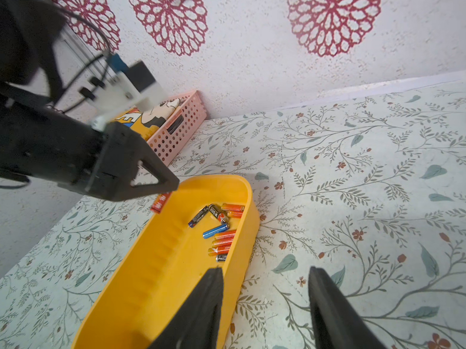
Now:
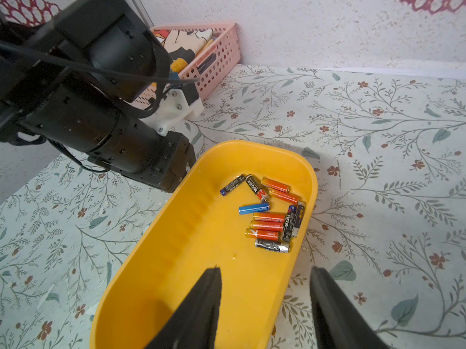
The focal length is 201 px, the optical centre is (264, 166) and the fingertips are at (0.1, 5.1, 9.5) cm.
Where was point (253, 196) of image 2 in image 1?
[215, 220]
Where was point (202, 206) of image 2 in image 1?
[173, 239]
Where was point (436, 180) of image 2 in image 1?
[354, 173]
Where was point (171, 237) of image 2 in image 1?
[144, 270]
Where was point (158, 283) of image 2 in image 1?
[133, 314]
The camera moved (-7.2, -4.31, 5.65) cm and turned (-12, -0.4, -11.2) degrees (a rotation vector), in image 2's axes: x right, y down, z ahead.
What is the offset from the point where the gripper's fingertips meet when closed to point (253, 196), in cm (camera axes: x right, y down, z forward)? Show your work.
In image 1: (215, 220)
Lens distortion: small
Corrected for the turn = (215, 220) rotated by (12, 0.4, 11.2) degrees = (213, 167)
Disparity in x = 213 - 253 = -40 px
Pixels from centre = 213 - 264 = -51 px
Depth = (focal length × move right - pixels from centre × move ahead) / disparity = (201 × (-7.2) - (-51) × 5.65) / (-40) = (-1447.2 - (-288.15)) / (-40) = -1159.05 / (-40) = 29.0 cm
Right of the camera ≈ -1.6 cm
Down from the camera ≈ 4.0 cm
From the fingertips = (right, down, depth) - fingertips = (-1.6, 4.0, 29.0) - (0.1, 5.1, 9.5) = (-1.7, -1.1, 19.5) cm
If I closed now, would that point be between the fingertips? no
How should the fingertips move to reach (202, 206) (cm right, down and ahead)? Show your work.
In image 1: (173, 239)
Lens distortion: small
Corrected for the turn = (173, 239) rotated by (12, 0.4, 11.2) degrees = (171, 177)
Disparity in x = 171 - 202 = -31 px
Pixels from centre = 171 - 264 = -93 px
Depth = (focal length × move right - pixels from centre × move ahead) / disparity = (201 × (-7.2) - (-93) × 5.65) / (-31) = (-1447.2 - (-525.45)) / (-31) = -921.75 / (-31) = 29.7 cm
Right of the camera ≈ -9.2 cm
Down from the camera ≈ 5.6 cm
From the fingertips = (right, down, depth) - fingertips = (-9.2, 5.6, 29.7) - (0.1, 5.1, 9.5) = (-9.3, 0.5, 20.2) cm
If I closed now, would that point be between the fingertips? no
